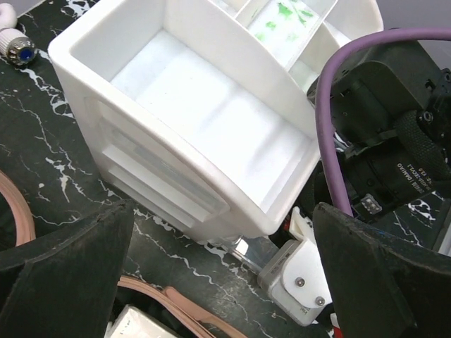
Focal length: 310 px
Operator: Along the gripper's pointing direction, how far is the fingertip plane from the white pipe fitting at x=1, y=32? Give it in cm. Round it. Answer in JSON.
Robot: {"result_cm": 30}
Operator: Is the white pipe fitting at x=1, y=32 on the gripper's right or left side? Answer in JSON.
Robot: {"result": "left"}
